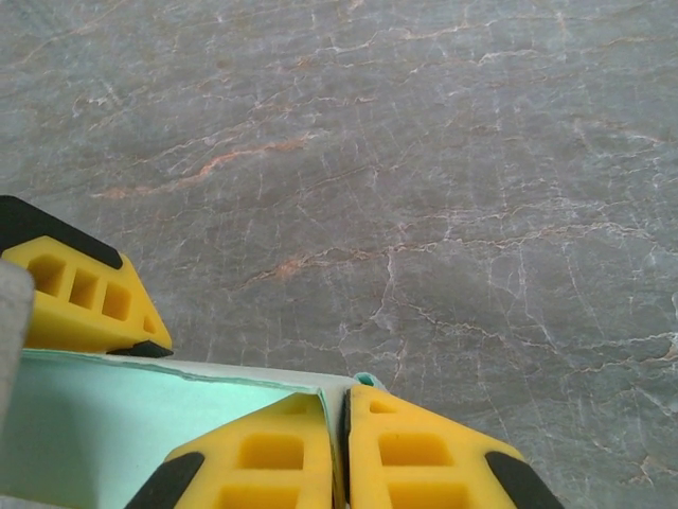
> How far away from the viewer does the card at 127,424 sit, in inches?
Roughly 4.6 in.
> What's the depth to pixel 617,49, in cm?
Roughly 27.4 cm.
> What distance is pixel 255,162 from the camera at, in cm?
Roughly 29.8 cm.
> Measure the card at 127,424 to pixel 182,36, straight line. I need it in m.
Roughly 0.397 m.
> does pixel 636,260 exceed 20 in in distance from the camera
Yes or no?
No.
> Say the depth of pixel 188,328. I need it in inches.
Roughly 9.7 in.
